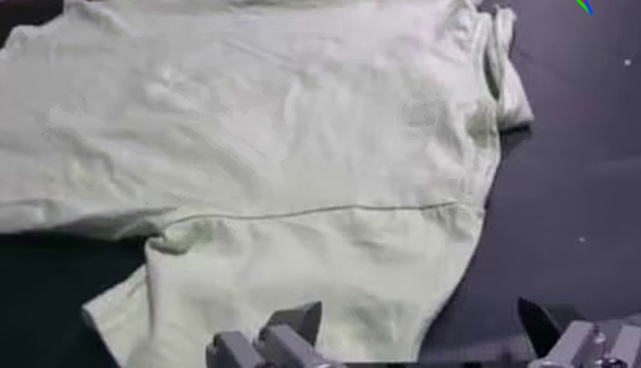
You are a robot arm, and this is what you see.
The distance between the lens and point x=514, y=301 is 255 mm.
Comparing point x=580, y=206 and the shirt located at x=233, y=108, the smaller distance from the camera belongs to point x=580, y=206.
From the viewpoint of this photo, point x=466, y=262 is 274 mm away.
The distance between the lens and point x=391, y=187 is 337 mm.
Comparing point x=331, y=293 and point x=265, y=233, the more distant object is point x=265, y=233.
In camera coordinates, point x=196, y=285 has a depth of 294 mm.
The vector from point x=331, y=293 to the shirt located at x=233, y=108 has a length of 225 mm.
